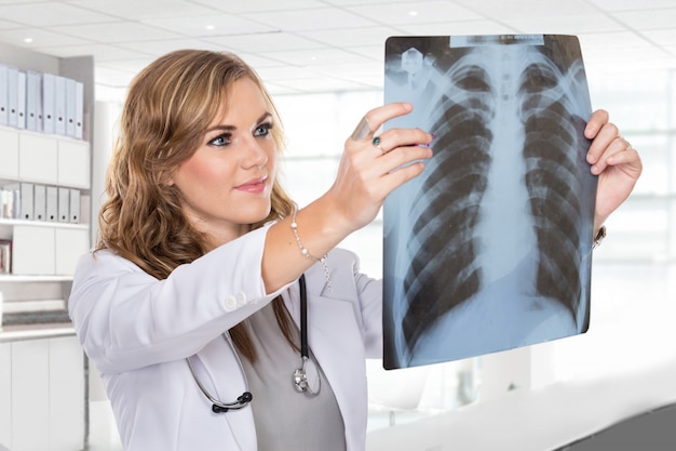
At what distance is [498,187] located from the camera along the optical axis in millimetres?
1100

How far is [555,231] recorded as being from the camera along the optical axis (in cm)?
117

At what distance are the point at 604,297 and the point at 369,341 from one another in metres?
8.10

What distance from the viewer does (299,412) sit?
4.15 ft

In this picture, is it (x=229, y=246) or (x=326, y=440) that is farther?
(x=326, y=440)

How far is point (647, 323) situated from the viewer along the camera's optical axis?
904 centimetres

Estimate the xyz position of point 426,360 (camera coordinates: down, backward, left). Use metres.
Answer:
(0.14, -1.09, -0.09)

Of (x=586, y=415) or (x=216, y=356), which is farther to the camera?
(x=586, y=415)

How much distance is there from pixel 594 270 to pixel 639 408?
798cm

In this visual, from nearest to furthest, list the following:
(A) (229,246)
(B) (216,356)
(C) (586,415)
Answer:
(A) (229,246), (B) (216,356), (C) (586,415)

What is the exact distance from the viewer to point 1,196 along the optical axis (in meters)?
5.84

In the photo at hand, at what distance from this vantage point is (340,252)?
1.47 meters

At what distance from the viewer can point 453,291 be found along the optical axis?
1096mm

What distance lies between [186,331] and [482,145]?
361 mm

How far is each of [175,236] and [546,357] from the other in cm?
610

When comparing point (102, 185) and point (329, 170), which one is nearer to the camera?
point (102, 185)

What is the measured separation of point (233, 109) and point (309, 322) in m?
0.29

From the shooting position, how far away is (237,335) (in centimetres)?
128

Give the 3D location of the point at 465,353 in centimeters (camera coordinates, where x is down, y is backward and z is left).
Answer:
(14, -113, -14)

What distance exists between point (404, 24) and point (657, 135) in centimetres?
364

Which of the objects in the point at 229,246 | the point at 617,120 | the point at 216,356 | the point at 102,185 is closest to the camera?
the point at 229,246

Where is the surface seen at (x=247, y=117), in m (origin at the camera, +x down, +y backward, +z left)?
(-0.13, -1.24, 0.11)

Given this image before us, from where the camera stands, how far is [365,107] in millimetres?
10086
